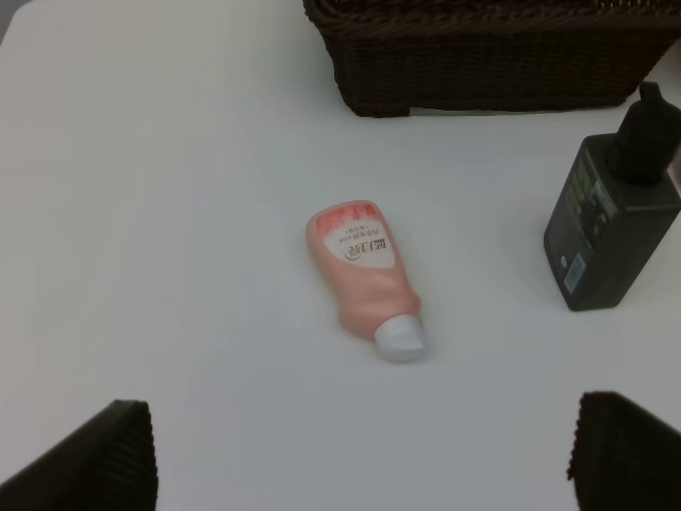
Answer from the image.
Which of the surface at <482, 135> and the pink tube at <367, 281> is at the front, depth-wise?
pink tube at <367, 281>
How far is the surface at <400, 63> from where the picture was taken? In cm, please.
47.4
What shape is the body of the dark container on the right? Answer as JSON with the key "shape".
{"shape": "rectangular"}
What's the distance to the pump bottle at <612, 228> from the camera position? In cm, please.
35.3
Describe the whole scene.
A few items rest on a plain white surface, including a pink bottle lying down near the middle and a dark bottle with a black top on the right. A dark woven basket is at the top of the view. Two black gripper fingers show at the lower left and lower right.
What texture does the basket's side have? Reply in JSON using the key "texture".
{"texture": "woven"}
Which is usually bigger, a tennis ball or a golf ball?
A tennis ball
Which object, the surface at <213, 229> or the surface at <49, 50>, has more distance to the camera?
surface at <49, 50>
